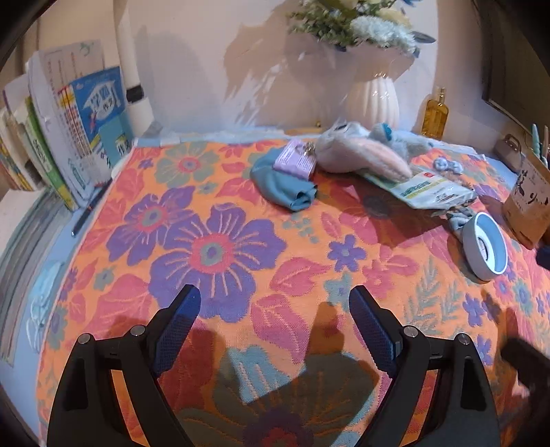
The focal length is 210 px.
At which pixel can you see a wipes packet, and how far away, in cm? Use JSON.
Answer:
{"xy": [433, 189], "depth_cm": 15.1}

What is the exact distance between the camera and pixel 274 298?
136 mm

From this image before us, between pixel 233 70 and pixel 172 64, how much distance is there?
12.1cm

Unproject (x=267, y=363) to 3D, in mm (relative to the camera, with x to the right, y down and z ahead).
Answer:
(-3, 78, 106)

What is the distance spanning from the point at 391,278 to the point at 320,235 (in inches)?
2.66

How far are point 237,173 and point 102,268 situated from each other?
18.5cm

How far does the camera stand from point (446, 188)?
0.481 feet

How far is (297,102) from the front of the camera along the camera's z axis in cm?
34.8

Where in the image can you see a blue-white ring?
[485,246]

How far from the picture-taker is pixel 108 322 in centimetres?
11.8

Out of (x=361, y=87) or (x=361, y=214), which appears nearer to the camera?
(x=361, y=214)

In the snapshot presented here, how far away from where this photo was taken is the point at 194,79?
29.9 cm

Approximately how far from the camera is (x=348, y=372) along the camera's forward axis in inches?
3.83

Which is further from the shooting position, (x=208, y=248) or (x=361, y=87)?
(x=361, y=87)

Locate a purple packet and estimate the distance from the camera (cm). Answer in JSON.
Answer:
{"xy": [297, 158], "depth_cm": 22.0}

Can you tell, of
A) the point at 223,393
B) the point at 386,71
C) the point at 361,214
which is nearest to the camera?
the point at 223,393

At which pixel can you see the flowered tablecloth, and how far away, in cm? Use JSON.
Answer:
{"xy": [213, 248], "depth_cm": 16.8}

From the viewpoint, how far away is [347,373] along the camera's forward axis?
0.318 feet

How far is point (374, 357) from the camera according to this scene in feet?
0.239

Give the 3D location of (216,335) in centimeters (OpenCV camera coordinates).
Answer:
(-3.6, 6.6, 11.8)

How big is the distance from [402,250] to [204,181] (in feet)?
0.728

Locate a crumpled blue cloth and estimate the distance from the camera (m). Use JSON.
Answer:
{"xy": [282, 186], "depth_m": 0.199}

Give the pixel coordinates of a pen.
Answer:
(89, 210)
